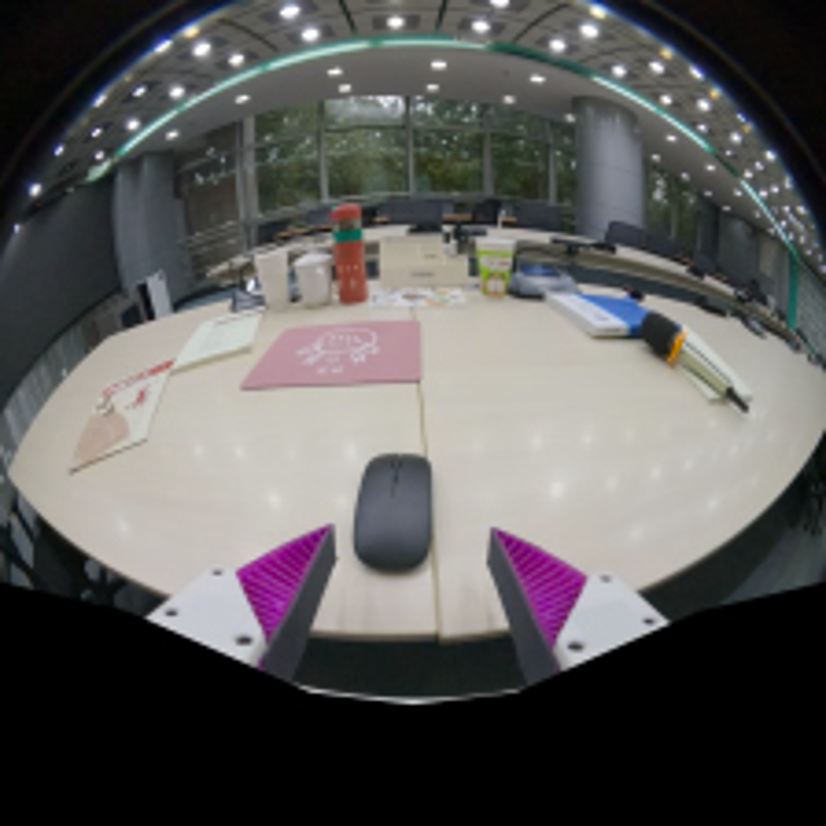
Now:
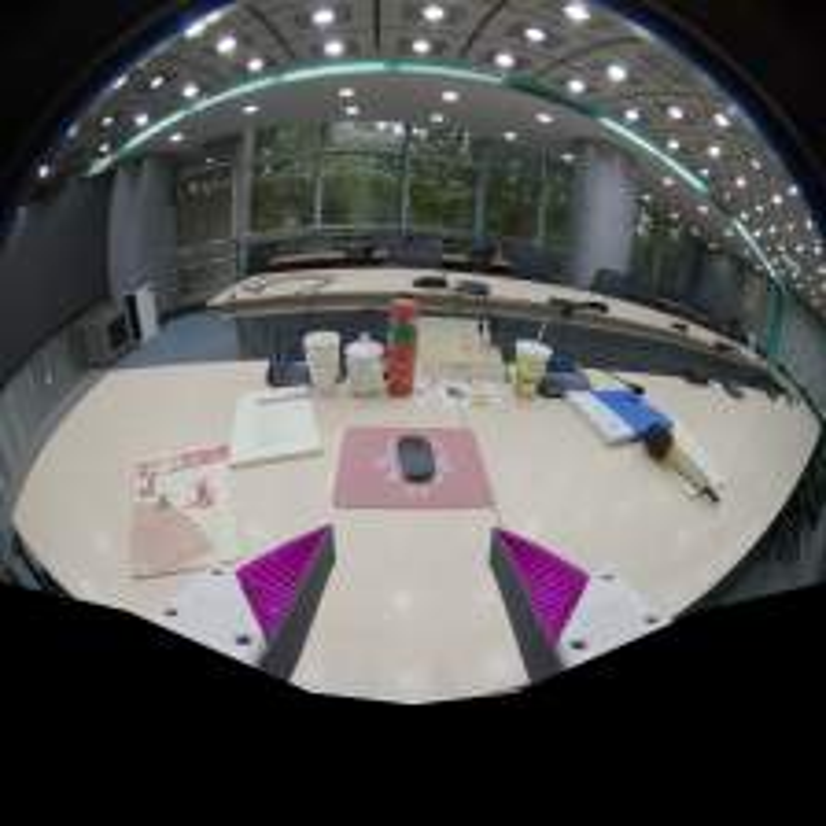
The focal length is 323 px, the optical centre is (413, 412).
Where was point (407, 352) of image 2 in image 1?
[352, 253]
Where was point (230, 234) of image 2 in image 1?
[238, 216]
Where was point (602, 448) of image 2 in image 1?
[586, 341]
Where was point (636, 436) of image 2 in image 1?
[631, 332]
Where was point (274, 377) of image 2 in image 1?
[237, 306]
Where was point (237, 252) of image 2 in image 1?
[248, 232]
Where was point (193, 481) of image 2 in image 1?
[138, 389]
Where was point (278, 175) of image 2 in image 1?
[286, 159]
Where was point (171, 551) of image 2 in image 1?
[100, 443]
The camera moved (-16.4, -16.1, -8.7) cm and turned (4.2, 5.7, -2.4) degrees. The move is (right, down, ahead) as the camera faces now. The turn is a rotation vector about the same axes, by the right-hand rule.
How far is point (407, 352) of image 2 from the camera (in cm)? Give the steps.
Same point in image 1: (352, 253)
Lens distortion: too large to triangulate
Depth ~ 70.6 cm
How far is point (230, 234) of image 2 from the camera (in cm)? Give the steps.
Same point in image 1: (238, 216)
Lens distortion: too large to triangulate
Depth ~ 403.5 cm
